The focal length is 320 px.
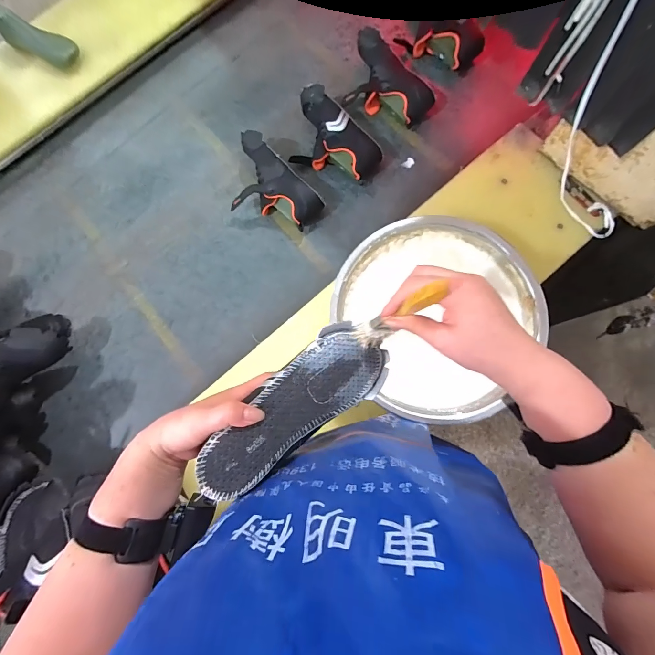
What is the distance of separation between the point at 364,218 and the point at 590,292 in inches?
34.39

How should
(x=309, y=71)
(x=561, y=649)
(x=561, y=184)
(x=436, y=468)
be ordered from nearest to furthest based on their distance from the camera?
1. (x=561, y=649)
2. (x=436, y=468)
3. (x=561, y=184)
4. (x=309, y=71)

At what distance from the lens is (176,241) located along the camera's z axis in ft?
2.378

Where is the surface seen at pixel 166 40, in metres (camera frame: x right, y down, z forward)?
(-0.411, -0.732, 0.823)

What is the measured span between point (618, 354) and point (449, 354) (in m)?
1.503

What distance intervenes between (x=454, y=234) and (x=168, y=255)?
59.8cm

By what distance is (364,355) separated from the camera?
37.0 centimetres

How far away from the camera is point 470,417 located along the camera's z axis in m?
0.491

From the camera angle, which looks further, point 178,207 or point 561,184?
point 178,207

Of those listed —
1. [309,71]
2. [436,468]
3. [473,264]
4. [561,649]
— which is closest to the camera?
[561,649]

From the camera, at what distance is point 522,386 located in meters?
0.258

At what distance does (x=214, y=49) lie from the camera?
2.698 feet

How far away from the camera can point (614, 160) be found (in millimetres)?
579

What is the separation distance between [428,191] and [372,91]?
0.264 metres

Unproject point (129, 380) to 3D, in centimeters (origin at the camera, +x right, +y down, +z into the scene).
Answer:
(-42.2, 11.3, 68.5)

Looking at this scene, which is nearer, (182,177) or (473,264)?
(473,264)

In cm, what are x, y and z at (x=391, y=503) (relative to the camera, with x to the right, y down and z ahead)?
(4.7, 12.9, 23.6)

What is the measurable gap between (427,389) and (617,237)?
814mm

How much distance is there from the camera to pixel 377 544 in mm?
199

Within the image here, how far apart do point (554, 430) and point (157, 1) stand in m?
1.233

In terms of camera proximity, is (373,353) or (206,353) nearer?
(373,353)

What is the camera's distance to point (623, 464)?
232mm

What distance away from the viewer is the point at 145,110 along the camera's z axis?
783mm
